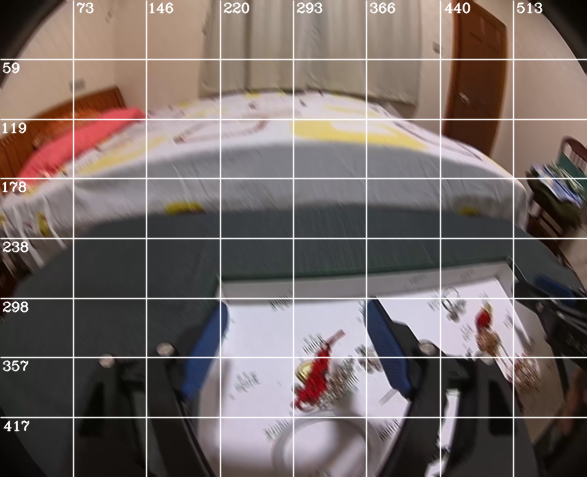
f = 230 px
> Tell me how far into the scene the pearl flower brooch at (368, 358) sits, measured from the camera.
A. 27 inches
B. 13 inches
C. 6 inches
C
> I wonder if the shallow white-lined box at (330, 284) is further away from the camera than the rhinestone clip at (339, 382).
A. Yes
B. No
A
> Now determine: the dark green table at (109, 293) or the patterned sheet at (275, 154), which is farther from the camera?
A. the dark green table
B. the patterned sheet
B
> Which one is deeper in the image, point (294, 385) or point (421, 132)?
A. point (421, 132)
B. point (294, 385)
A
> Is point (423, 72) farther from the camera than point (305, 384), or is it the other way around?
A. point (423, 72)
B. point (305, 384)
A
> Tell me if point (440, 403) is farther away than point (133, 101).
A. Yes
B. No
B
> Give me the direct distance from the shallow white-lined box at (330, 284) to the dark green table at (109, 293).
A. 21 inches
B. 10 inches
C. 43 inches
B
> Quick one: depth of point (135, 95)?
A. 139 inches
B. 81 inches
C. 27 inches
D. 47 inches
D
